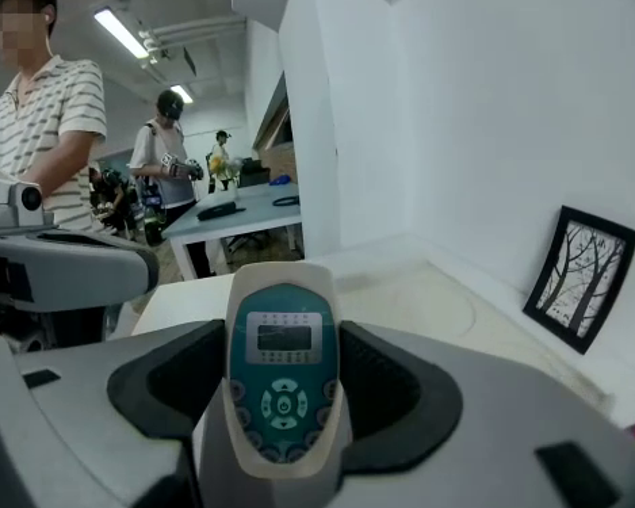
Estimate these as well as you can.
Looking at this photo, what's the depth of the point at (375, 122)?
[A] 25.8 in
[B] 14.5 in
B
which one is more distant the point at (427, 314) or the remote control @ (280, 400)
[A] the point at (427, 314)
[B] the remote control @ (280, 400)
A
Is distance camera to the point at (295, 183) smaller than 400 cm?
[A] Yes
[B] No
A
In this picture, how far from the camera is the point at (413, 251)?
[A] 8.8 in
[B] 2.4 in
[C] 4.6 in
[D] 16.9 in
D
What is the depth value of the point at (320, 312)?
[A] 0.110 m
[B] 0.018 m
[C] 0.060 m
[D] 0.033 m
A
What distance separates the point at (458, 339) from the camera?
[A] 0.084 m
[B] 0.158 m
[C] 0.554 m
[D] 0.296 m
B
